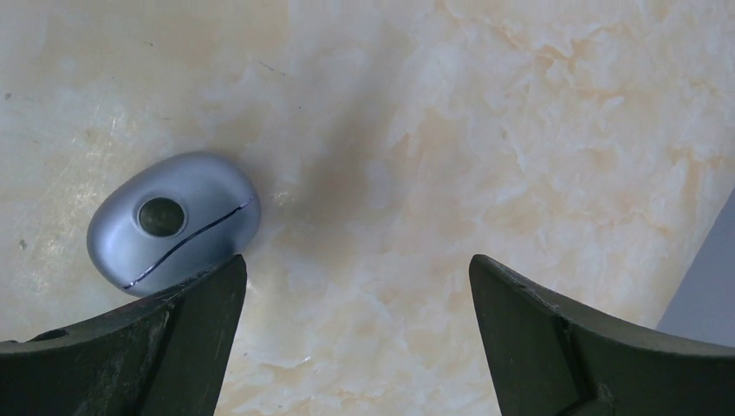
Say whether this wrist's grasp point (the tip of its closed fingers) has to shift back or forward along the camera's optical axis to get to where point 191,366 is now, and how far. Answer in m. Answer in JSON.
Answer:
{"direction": "back", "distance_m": 0.049}

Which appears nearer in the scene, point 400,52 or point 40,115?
point 40,115

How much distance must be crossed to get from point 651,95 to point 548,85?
96mm

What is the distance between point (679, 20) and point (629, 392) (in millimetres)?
298

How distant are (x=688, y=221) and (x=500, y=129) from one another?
0.707 feet

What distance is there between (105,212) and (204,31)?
0.080 metres

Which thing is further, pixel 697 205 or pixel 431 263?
pixel 697 205

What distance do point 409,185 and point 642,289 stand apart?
0.238 metres

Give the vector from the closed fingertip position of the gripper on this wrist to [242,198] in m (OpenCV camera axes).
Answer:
(-0.046, -0.025, 0.001)

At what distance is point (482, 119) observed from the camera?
0.208 meters

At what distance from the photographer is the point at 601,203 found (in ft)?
0.852

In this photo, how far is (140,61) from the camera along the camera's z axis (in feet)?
0.472

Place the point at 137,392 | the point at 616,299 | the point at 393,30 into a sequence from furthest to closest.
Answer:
the point at 616,299
the point at 393,30
the point at 137,392

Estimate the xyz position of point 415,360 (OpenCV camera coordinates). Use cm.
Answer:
(2.9, 9.1, 22.8)

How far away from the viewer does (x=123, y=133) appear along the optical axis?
0.147m

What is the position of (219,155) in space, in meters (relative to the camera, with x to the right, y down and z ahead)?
(-0.063, -0.024, 0.160)

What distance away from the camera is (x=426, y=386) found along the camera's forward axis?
0.235 m

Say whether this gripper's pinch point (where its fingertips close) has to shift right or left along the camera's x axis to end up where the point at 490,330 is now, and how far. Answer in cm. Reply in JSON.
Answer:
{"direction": "right", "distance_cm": 4.5}

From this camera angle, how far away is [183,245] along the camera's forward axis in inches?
5.43

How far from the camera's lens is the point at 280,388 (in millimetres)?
197

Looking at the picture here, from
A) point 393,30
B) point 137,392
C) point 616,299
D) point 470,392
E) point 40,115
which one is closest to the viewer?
point 137,392

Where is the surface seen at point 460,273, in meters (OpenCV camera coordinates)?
(0.056, 0.038, 0.226)

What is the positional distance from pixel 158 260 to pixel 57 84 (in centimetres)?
7.5

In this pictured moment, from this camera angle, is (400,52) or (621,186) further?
(621,186)

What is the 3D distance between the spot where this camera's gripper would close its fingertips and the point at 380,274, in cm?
5.9

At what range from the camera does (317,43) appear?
0.167 metres

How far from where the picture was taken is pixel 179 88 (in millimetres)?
151
